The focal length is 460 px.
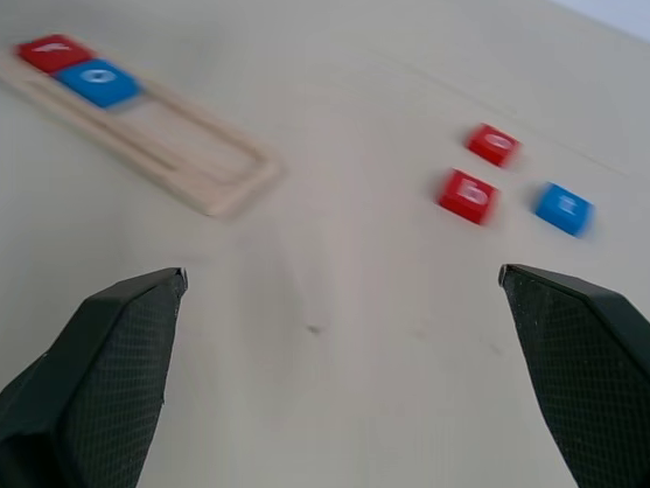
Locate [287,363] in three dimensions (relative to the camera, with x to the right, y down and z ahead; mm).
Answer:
(-16, 52, 198)

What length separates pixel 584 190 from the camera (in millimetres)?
331

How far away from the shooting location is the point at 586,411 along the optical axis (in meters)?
0.07

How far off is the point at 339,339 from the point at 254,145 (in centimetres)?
13.4

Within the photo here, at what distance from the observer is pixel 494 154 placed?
0.33m

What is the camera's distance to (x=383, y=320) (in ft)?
0.73

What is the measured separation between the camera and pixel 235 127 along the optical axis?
0.941 feet

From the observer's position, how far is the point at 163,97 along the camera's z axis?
287 millimetres

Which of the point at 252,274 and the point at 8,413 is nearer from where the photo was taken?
the point at 8,413

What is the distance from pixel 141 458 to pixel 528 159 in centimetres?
33.8

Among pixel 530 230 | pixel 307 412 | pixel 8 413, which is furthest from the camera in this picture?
pixel 530 230

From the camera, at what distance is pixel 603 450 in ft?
0.22

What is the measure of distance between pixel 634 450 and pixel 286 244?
0.625 ft

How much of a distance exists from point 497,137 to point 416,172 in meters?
0.08

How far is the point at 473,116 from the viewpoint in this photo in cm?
37.0

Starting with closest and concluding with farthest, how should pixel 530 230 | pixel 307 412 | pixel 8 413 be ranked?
pixel 8 413 < pixel 307 412 < pixel 530 230

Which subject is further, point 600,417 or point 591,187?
point 591,187

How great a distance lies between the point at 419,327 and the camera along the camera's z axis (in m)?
0.22

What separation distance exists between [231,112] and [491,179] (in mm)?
182

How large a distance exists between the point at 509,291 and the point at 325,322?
0.12 metres

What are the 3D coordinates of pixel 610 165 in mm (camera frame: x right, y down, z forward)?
(227, -63, 364)

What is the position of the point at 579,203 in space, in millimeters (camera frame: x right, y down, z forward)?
(170, -27, 306)
